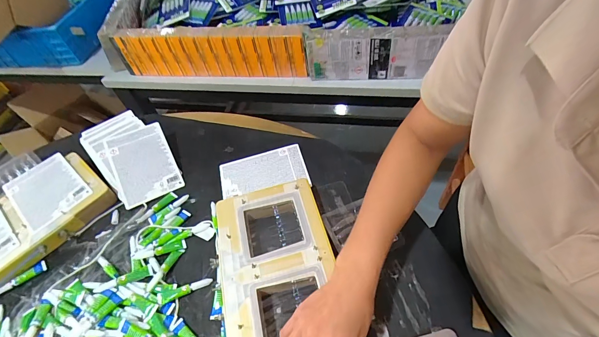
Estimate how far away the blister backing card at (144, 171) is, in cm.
64.1
